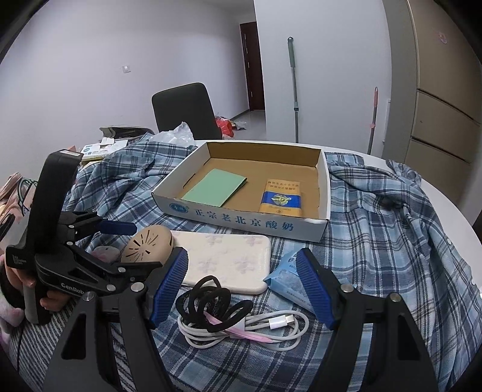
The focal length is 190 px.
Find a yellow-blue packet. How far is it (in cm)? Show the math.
Location: (282, 199)
Edge pixels: (263, 195), (300, 199)
Span in pixels = sqrt((300 - 263)**2 + (199 - 195)**2) = 37 px
Actual span ~ 5.1 cm
Distance = focal length * actual span / span in pixels = 190 * 5.1 / 37 = 26.2 cm
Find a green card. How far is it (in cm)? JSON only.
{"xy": [218, 184], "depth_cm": 30.6}
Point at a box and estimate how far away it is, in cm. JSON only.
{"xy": [260, 161], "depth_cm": 36.4}
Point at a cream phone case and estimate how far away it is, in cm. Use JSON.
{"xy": [238, 259], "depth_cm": 19.1}
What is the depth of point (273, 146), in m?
0.337
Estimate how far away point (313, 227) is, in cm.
19.1
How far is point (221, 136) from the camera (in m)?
1.309
